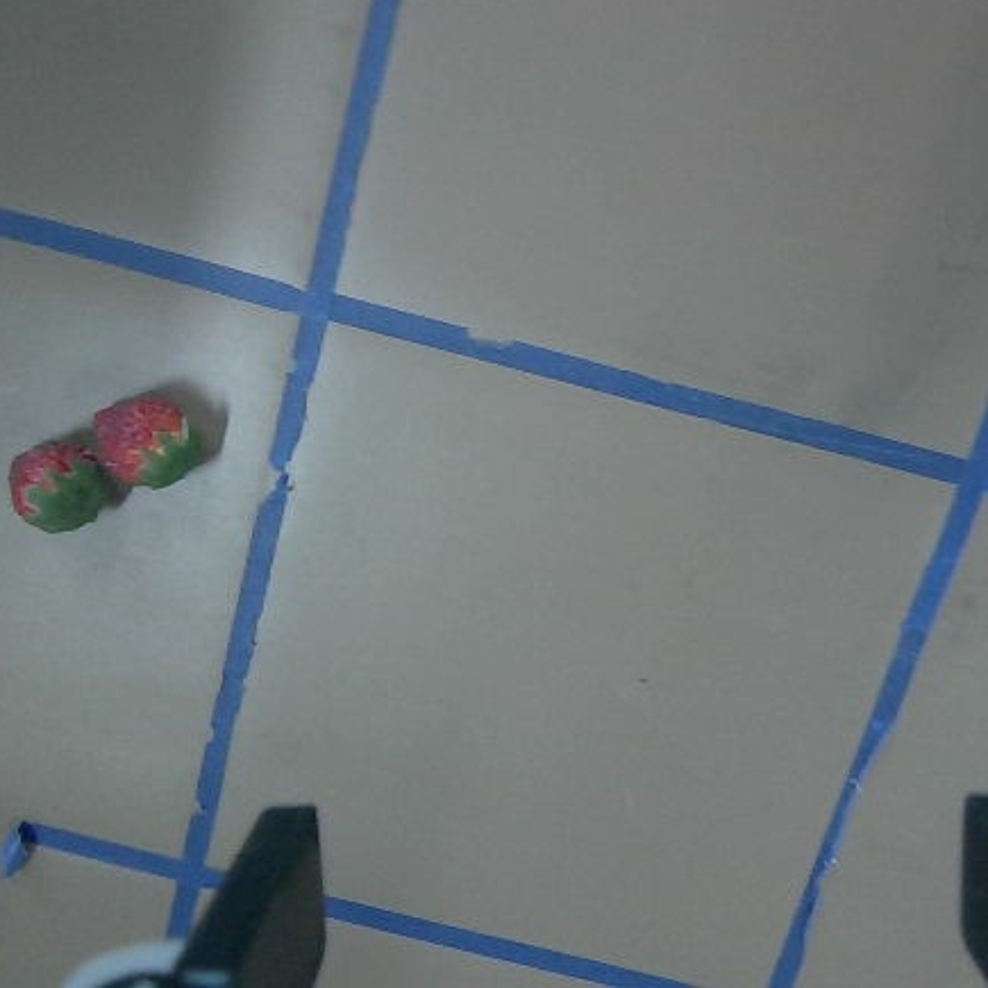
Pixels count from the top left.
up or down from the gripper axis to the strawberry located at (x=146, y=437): up
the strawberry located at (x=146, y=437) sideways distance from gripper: left by 15.2 cm
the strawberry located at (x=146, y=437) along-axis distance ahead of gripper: 20.0 cm
